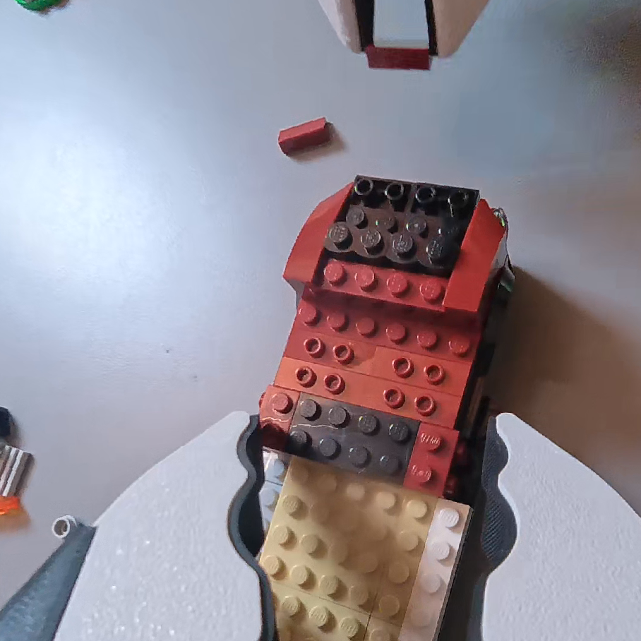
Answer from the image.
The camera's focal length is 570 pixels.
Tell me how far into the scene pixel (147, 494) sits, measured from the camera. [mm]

That's 97 mm.

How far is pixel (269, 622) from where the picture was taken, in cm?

It's roughly 6.9 cm from the lens.

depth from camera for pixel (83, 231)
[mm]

Around 227 mm.

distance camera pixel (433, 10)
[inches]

I'd estimate 5.7 in.

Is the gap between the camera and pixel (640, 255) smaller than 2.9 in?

No.

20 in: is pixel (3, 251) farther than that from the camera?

No.

